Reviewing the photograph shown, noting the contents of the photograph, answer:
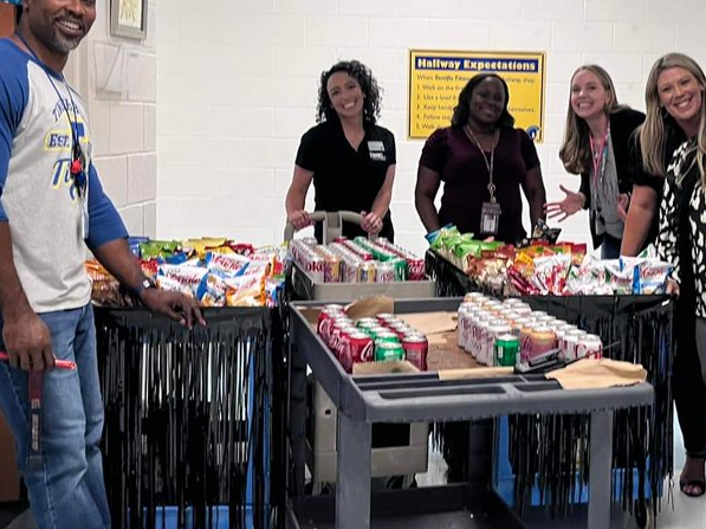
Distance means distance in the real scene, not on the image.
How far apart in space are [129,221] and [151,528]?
1.43m

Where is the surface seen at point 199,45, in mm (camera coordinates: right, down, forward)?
(-956, -1378, 6454)

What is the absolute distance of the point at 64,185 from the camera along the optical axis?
252 centimetres

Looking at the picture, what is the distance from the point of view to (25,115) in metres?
2.41

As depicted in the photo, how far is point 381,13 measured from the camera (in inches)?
248

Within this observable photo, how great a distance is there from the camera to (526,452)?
3.13 metres

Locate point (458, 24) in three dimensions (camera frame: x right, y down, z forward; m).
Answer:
(0.66, -1.51, 6.26)

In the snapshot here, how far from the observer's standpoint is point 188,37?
6451 mm

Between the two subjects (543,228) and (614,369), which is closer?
(614,369)

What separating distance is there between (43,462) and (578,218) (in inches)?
178

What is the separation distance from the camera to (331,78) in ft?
14.1

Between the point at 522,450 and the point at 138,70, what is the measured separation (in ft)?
7.09

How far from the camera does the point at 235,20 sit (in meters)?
6.39

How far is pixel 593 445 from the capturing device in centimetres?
224

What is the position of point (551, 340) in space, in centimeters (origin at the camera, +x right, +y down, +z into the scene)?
(46, 17, 232)

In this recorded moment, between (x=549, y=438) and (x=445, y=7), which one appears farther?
(x=445, y=7)

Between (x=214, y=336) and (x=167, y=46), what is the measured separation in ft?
13.1

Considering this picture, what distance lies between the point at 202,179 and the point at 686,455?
382cm

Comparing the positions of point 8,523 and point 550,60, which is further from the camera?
point 550,60

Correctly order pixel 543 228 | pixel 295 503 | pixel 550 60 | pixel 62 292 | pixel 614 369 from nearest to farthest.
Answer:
pixel 614 369 → pixel 62 292 → pixel 295 503 → pixel 543 228 → pixel 550 60

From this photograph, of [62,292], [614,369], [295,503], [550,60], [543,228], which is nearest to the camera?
[614,369]

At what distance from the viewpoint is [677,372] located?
3.53 metres

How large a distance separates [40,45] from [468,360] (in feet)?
4.22
